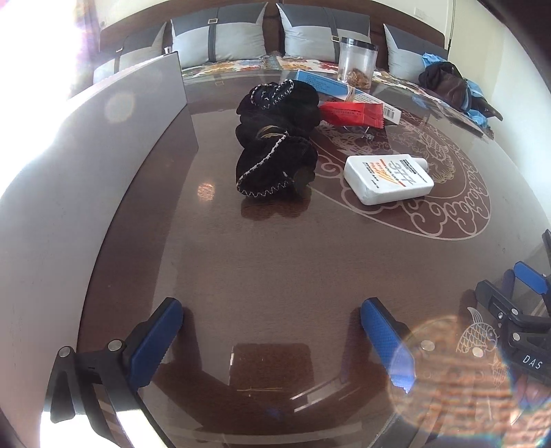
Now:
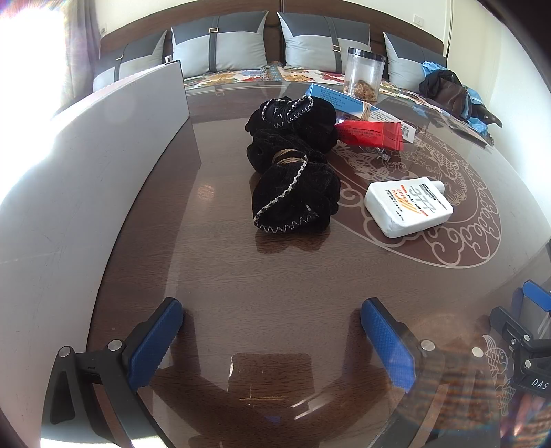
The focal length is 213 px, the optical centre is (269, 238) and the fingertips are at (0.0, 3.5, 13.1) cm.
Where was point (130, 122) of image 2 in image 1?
[129, 109]
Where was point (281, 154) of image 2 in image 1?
[263, 130]
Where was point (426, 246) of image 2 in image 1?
[405, 216]
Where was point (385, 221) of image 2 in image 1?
[361, 189]
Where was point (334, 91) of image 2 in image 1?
[323, 77]
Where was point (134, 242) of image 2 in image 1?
[127, 230]
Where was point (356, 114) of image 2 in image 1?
[341, 97]
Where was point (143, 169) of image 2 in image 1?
[139, 156]
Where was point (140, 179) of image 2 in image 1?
[135, 166]
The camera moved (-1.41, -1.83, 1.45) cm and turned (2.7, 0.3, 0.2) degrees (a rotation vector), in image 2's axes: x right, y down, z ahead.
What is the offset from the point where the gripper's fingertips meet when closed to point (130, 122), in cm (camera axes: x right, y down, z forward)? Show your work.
Same point in image 1: (129, 109)
Lens distortion: too large to triangulate
Estimated depth ≈ 14.0 cm
Right of the camera ≈ -12.6 cm
Down from the camera ≈ -10.6 cm
From the fingertips = (right, down, depth) − fingertips = (-12.6, -10.6, 14.0) − (0.0, 3.5, 13.1) = (-12.6, -14.1, 0.9) cm
Between the fingers? no
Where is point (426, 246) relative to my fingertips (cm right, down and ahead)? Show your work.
Same point in image 1: (405, 216)
Lens distortion: too large to triangulate
Estimated depth ≈ 13.7 cm
Right of the camera ≈ 12.6 cm
Down from the camera ≈ 0.6 cm
From the fingertips = (right, down, depth) − fingertips = (12.6, 0.6, 13.7) − (0.0, 3.5, 13.1) = (12.6, -2.9, 0.6) cm
Between the fingers? no
